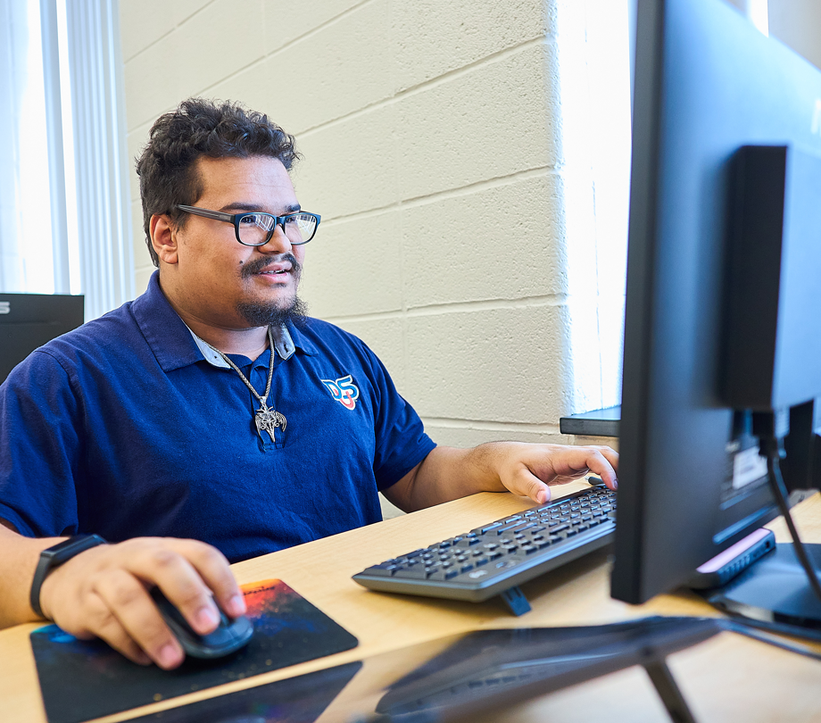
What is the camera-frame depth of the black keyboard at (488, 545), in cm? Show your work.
Edges: (364, 585), (616, 494)
Actual span across the view ~ 25.8 cm
Span in the image = sqrt((616 - 364)**2 + (585 - 494)**2) = 268 px
Focal length ~ 700 px
Distance = focal length * actual span / span in the image = 700 * 25.8 / 268 = 67.4 cm
